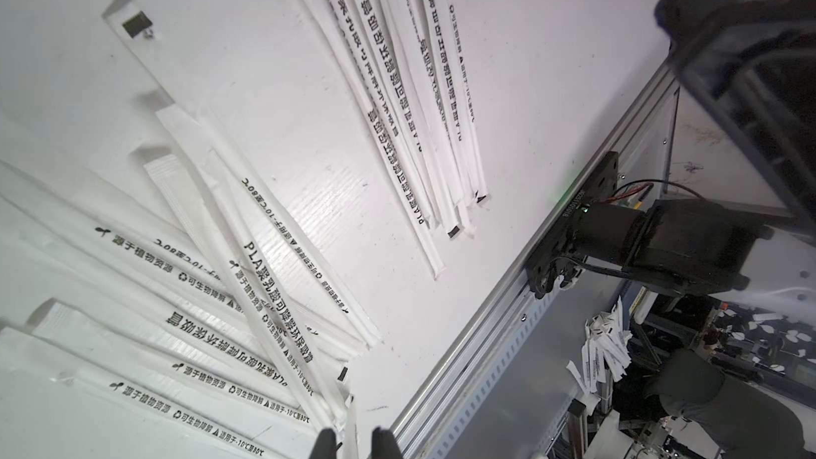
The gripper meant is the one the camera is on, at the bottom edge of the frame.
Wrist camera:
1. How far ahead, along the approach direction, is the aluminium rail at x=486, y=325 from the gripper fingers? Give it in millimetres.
roughly 244 mm
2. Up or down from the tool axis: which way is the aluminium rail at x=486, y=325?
down
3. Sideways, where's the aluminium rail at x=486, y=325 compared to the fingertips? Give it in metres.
right by 0.139 m
